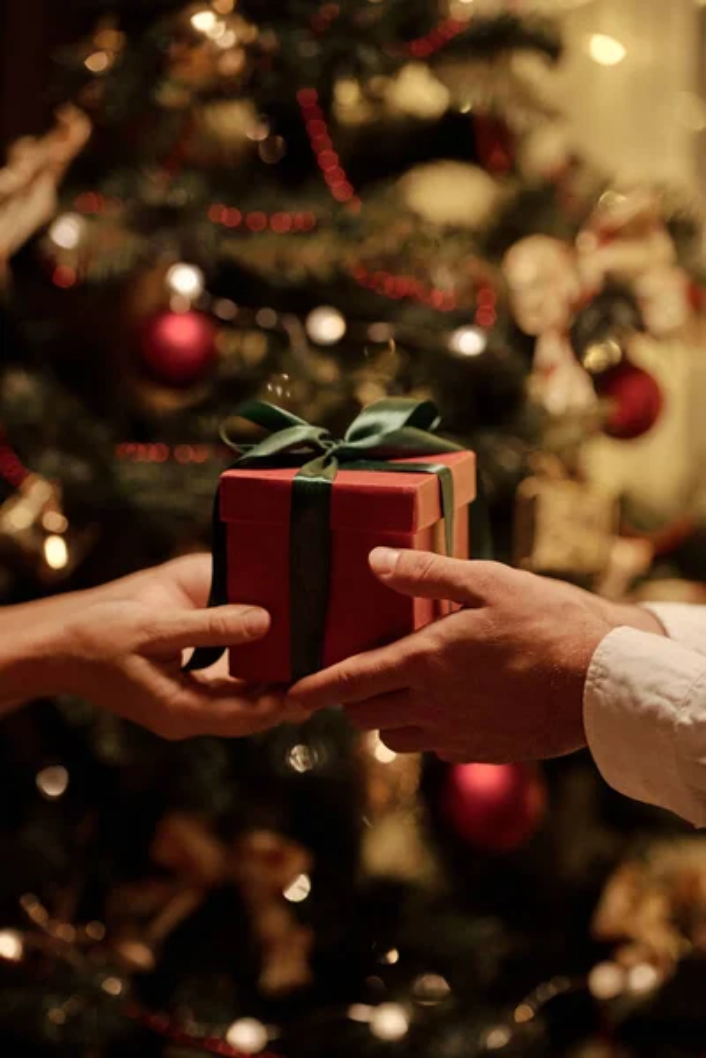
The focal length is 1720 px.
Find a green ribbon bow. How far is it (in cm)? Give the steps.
Location: (315, 501)
Edge pixels: (191, 670), (406, 399)
Span in pixels = sqrt((406 - 191)**2 + (670 - 399)**2) = 346 px
True span ~ 16.2 cm
Distance = focal length * true span / span in pixels = 1720 * 16.2 / 346 = 80.5 cm
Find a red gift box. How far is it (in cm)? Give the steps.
Location: (350, 552)
Edge pixels: (233, 602), (475, 482)
Span in pixels = sqrt((475 - 233)**2 + (602 - 482)**2) = 270 px
True span ~ 12.3 cm
Distance = focal length * true span / span in pixels = 1720 * 12.3 / 270 = 78.4 cm
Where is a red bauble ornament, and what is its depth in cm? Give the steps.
Location: (493, 804)
Edge pixels: (442, 797), (542, 810)
Span in pixels = sqrt((542 - 442)**2 + (810 - 797)**2) = 101 px
True span ~ 6.2 cm
Distance = focal length * true span / span in pixels = 1720 * 6.2 / 101 = 105.6 cm
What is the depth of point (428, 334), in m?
1.049
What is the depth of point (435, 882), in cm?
114.3
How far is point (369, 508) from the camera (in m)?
0.767
